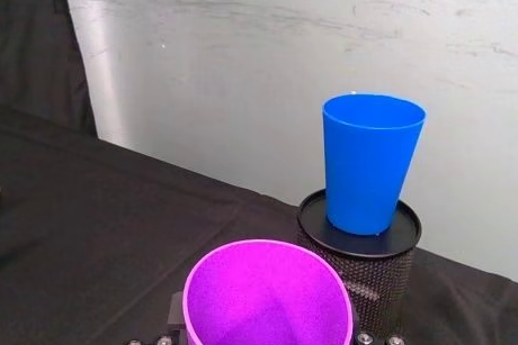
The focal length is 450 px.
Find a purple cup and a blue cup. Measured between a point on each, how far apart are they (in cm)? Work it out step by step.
Purple cup: at (266, 306), depth: about 16.7 cm
Blue cup: at (371, 129), depth: about 25.3 cm
Offset across the image: about 9.9 cm
Depth offset = 25.3 - 16.7 = 8.6 cm
Total distance = sqrt(offset across the image^2 + depth offset^2) = sqrt(9.9^2 + 8.6^2) = 13.1 cm
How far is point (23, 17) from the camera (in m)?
0.853
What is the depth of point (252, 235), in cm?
45.5
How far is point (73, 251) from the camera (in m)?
0.434
